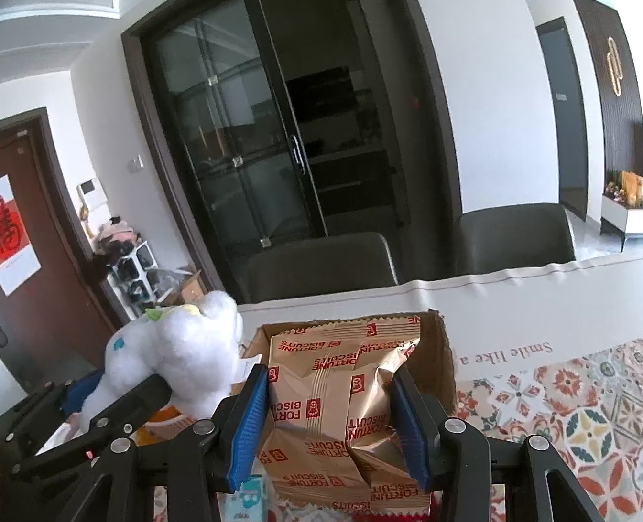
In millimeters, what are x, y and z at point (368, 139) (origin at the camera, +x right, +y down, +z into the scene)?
(469, -1256, 2826)

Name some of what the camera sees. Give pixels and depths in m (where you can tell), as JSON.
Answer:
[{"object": "cardboard box", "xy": [438, 357]}, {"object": "brown biscuit packet", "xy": [338, 395], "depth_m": 0.090}]

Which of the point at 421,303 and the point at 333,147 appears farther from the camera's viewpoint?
the point at 333,147

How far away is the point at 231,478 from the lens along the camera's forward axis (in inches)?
2.27

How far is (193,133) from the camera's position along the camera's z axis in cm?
147.5

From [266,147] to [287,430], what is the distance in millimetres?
1554

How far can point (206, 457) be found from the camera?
6.4 cm

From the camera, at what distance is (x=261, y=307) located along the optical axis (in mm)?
728

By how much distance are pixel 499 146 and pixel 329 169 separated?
2059 mm

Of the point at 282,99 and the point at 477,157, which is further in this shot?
the point at 282,99

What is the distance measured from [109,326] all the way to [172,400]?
2.123 metres

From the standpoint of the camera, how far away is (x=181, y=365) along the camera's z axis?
0.411ft

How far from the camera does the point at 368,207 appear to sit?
3102mm

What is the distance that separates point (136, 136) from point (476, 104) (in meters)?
1.821

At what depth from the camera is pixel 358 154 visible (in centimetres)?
290.6

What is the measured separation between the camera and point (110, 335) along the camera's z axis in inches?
65.37

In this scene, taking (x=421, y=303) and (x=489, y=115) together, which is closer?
(x=421, y=303)

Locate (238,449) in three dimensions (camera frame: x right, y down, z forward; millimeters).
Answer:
(-24, 52, 68)
